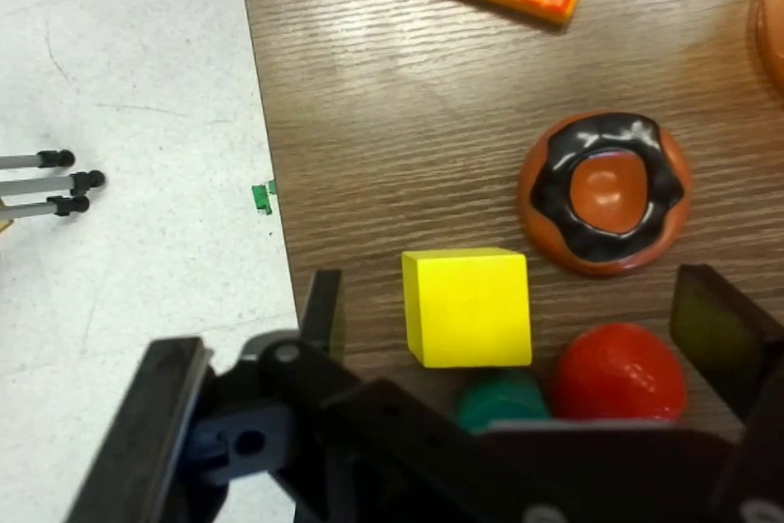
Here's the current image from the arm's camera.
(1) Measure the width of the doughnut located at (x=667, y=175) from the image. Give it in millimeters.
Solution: 58 mm
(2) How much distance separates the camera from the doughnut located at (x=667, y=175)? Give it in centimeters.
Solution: 20.8 cm
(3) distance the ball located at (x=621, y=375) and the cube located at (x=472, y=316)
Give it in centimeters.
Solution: 5.4 cm
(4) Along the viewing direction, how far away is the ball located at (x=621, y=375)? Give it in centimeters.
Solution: 20.5 cm
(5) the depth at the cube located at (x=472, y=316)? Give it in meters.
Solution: 0.218 m
